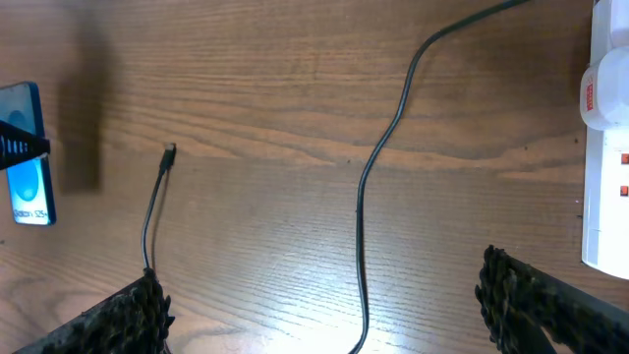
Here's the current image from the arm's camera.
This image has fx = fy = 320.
To get the white adapter at pixel (605, 78) sharp after focusing on the phone at pixel (21, 104), would the focus have to move closer in?
Answer: Yes
A gripper starting at the camera moves straight at a fixed speed. Which of the white adapter at pixel (605, 78) or the phone at pixel (21, 104) takes more time to reach?
Answer: The phone
The white adapter at pixel (605, 78) is not as close as the phone at pixel (21, 104) to which side edge of the photo, right or left?
Answer: Left
Switching this landscape shot to portrait by rotating it 90 degrees to the left, is the phone at pixel (21, 104) above or below the white adapter at pixel (605, 78)?
Answer: Below
